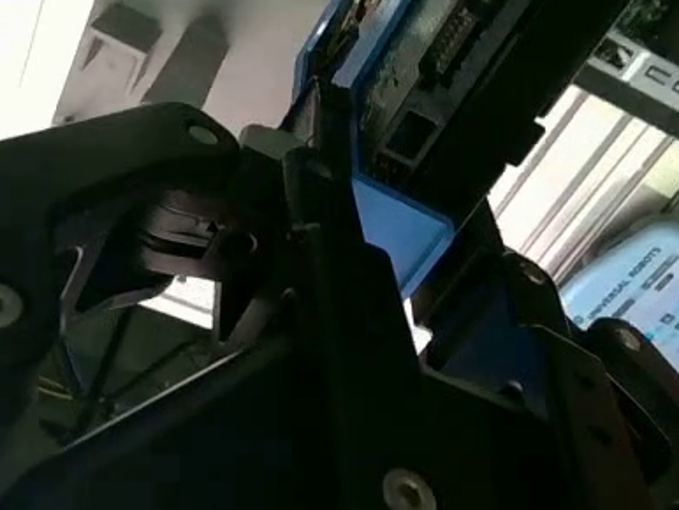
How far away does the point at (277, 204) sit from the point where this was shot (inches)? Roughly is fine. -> approximately 4 inches
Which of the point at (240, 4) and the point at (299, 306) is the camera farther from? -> the point at (240, 4)
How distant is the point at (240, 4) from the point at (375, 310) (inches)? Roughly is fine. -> approximately 16 inches
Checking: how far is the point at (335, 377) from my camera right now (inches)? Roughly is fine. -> approximately 3 inches
